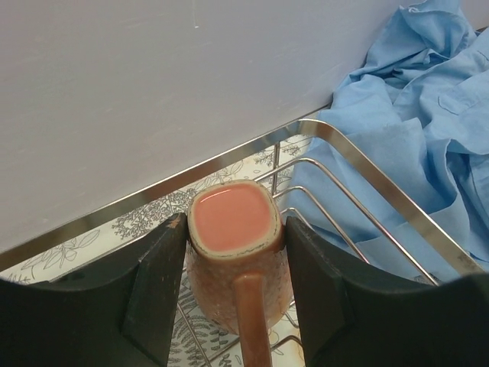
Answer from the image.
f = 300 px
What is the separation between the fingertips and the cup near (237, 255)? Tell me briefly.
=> The gap from the gripper tips to the cup near (237, 255) is around 2.4 centimetres.
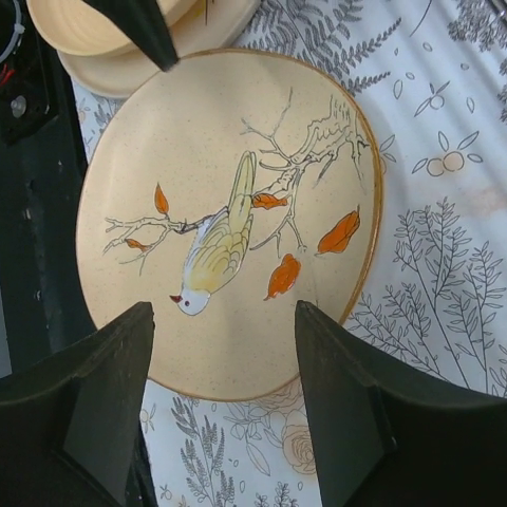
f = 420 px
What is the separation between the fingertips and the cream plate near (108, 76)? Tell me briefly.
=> The gap from the gripper tips to the cream plate near (108, 76) is around 22.9 centimetres.
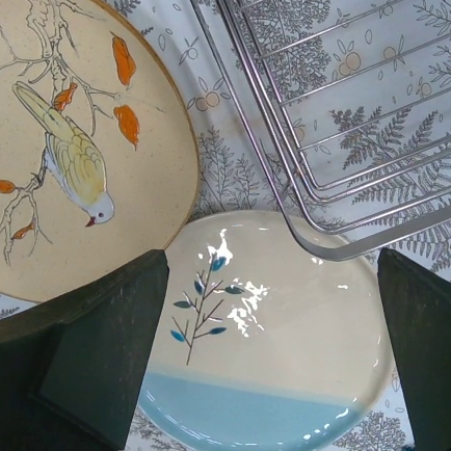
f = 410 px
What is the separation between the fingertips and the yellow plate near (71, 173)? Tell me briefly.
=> The gap from the gripper tips to the yellow plate near (71, 173) is around 19.1 centimetres.
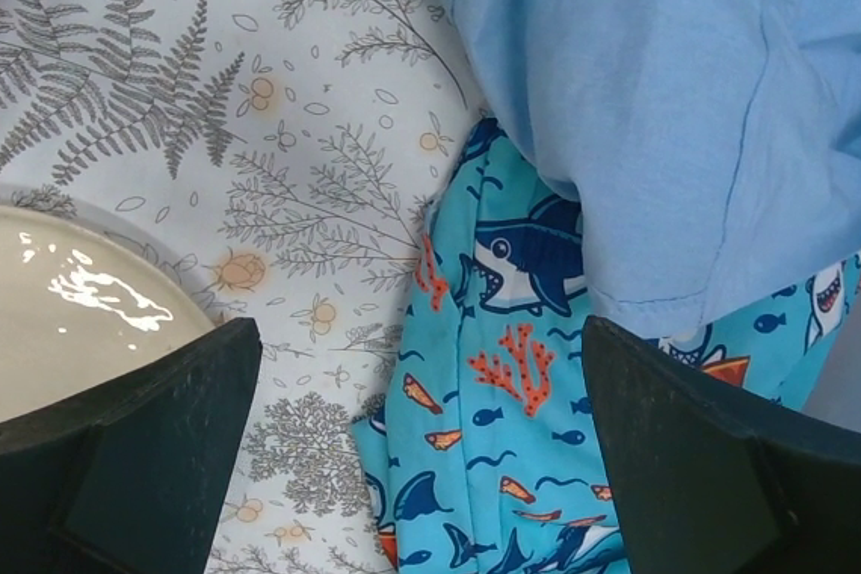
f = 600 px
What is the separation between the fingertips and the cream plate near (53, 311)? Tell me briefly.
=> The gap from the gripper tips to the cream plate near (53, 311) is around 19.5 centimetres.
